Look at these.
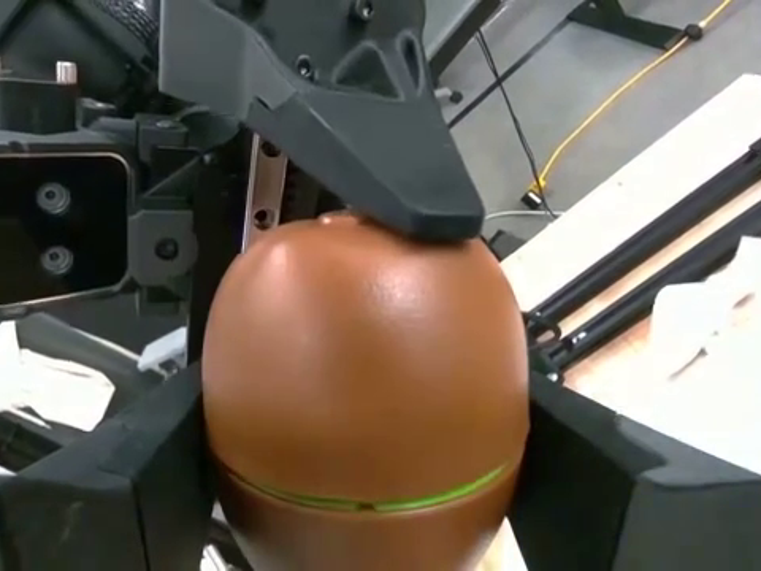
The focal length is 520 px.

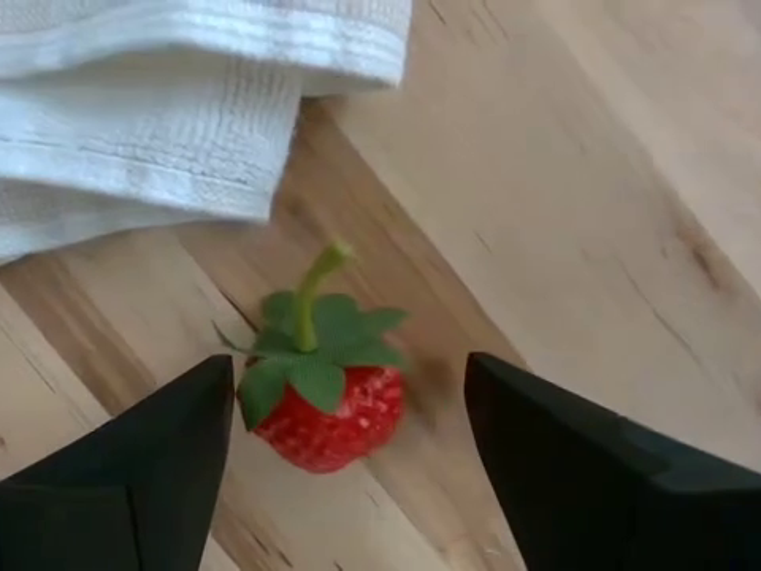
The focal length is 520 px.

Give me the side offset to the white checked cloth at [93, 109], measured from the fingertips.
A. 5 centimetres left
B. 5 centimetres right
A. 5 centimetres left
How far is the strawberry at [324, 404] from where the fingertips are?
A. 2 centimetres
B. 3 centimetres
A. 2 centimetres
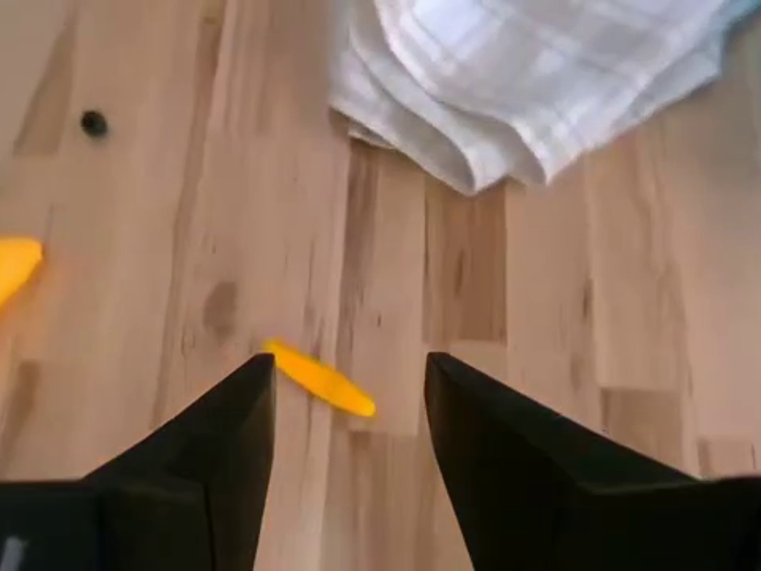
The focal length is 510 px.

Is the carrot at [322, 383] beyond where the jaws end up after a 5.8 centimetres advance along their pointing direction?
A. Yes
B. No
A. Yes
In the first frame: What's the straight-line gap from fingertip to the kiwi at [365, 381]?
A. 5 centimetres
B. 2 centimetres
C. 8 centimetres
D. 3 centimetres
A. 5 centimetres
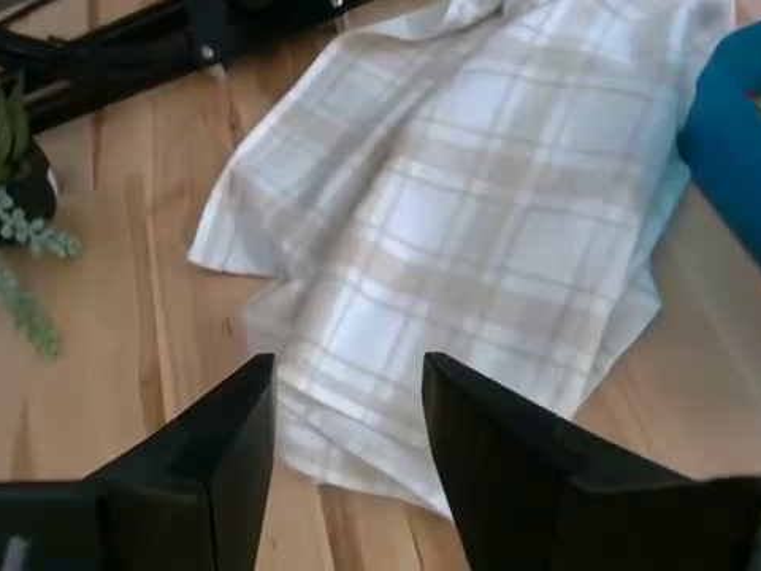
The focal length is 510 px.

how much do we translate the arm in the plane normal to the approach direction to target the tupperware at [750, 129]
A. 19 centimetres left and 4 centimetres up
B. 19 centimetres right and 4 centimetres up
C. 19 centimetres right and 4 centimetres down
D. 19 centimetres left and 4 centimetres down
B. 19 centimetres right and 4 centimetres up
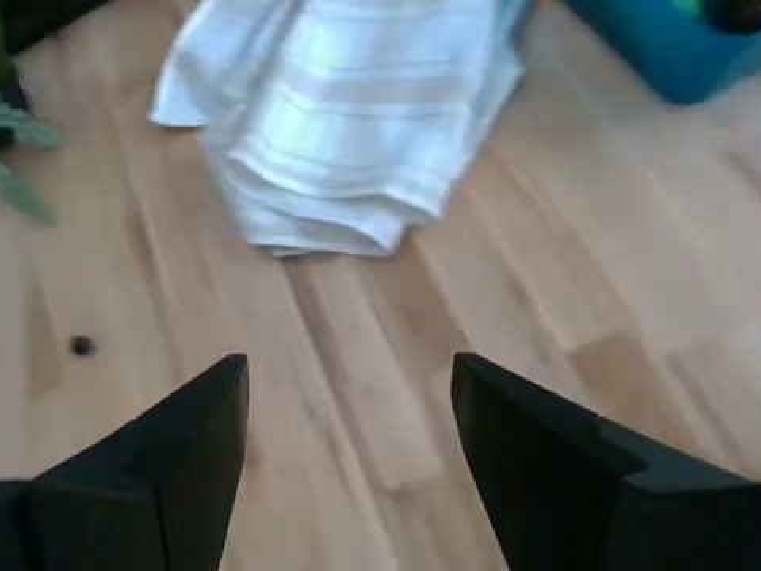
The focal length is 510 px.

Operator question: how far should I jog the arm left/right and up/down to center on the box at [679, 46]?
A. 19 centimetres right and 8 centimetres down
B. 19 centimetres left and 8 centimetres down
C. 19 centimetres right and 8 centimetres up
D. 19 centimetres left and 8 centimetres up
C. 19 centimetres right and 8 centimetres up
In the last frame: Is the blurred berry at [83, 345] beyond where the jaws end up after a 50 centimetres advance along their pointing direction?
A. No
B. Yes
A. No
